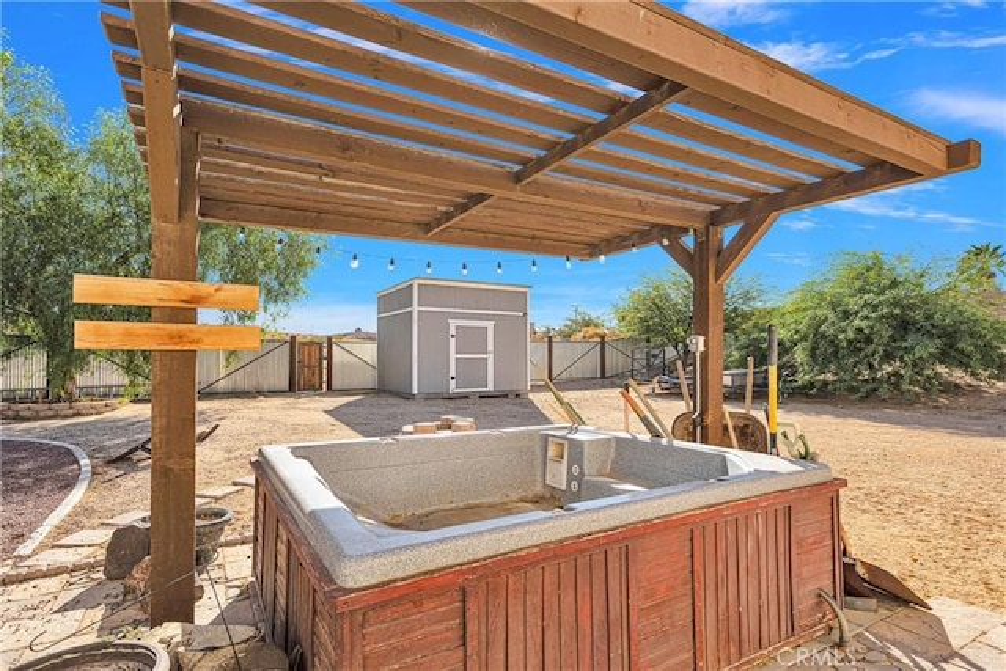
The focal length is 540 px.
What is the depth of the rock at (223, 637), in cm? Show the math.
Endpoints: (182, 636), (256, 636)
True size: about 24.4 cm
Size in the image = 256 - 182 = 74 px
Distance = focal length * true size / size in the image = 540 * 24.4 / 74 = 178.1 cm
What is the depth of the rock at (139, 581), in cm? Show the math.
Endpoints: (147, 555), (145, 613)
True size: about 27.1 cm
Size in the image = sqrt((147 - 145)^2 + (613 - 555)^2) = 58 px
Distance = focal length * true size / size in the image = 540 * 27.1 / 58 = 252.3 cm
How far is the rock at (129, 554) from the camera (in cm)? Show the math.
Endpoints: (124, 525), (124, 579)
True size: about 26.8 cm
Size in the image = 579 - 525 = 54 px
Distance = focal length * true size / size in the image = 540 * 26.8 / 54 = 268.0 cm
